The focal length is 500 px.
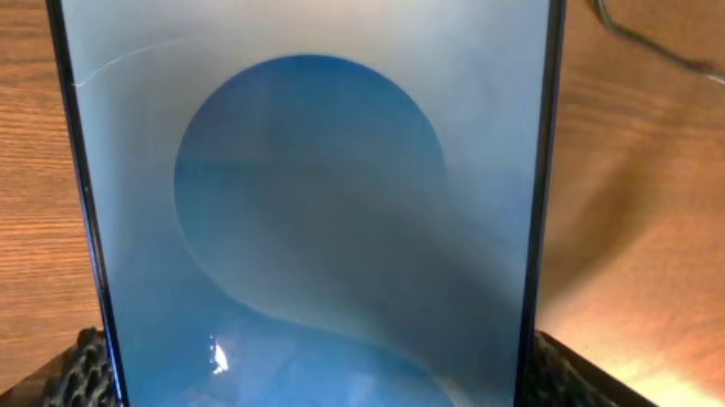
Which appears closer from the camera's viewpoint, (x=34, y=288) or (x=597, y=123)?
(x=34, y=288)

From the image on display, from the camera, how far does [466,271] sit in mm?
87

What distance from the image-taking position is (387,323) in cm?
8.8

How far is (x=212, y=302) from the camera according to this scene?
8.5 cm

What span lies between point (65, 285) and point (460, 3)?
0.20 m

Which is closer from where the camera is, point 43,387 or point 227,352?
point 43,387

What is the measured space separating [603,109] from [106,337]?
0.34 m

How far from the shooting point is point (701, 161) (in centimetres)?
43.6

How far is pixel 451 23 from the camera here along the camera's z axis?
7.4 cm

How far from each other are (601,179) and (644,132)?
0.05 meters

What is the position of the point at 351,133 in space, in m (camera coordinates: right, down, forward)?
(-0.002, -0.011, 0.078)

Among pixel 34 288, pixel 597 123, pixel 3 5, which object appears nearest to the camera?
pixel 3 5

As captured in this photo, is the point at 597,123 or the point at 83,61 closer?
the point at 83,61

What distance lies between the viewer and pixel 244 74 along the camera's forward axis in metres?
0.07

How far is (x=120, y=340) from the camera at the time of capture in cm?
8.5

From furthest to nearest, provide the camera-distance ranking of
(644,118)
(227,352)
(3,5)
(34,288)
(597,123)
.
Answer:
(644,118) > (597,123) > (34,288) > (3,5) > (227,352)

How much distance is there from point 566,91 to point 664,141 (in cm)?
13.2

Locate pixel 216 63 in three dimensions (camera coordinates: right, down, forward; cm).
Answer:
(-2.2, -2.1, 7.2)

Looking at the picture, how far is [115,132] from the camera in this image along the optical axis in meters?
0.07

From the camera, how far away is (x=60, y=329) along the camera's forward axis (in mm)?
212

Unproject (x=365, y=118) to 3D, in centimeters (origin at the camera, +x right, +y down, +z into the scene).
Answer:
(0.0, -1.3, 7.7)
